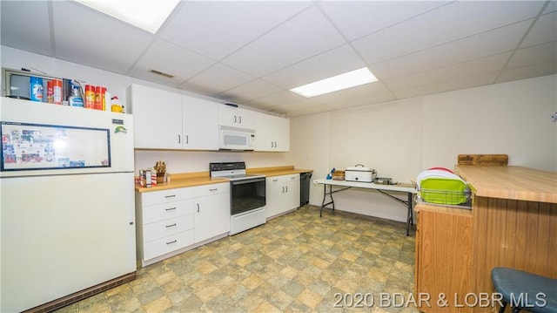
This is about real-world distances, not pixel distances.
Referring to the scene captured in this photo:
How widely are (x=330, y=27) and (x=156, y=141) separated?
236 centimetres

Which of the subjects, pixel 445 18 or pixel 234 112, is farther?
pixel 234 112

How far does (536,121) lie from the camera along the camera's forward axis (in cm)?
249

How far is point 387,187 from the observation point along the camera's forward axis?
307cm

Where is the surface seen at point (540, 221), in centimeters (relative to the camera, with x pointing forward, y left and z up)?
(124, -171, -42)

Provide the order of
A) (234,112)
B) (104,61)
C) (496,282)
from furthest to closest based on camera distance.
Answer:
(234,112)
(104,61)
(496,282)

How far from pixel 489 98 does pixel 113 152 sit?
15.9 ft

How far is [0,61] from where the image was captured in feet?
5.81

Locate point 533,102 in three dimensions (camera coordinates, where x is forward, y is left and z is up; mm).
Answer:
(2494, -3374, 713)

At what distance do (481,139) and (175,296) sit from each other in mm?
4395

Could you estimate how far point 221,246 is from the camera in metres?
2.64

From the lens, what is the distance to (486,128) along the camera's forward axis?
110 inches

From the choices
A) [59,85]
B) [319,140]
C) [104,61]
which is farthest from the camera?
[319,140]

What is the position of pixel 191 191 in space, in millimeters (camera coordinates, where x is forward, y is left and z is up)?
(2498, 1157, -460)

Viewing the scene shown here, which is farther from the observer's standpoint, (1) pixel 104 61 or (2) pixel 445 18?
(1) pixel 104 61

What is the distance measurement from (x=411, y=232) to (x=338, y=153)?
1.97 metres

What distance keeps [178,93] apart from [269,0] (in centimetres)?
219

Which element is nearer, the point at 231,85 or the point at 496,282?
the point at 496,282

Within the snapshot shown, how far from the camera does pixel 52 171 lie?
155 centimetres

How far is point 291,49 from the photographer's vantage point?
1.82m

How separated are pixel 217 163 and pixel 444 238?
314cm

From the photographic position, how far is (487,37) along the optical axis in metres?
1.62

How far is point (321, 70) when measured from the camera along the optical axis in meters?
2.28
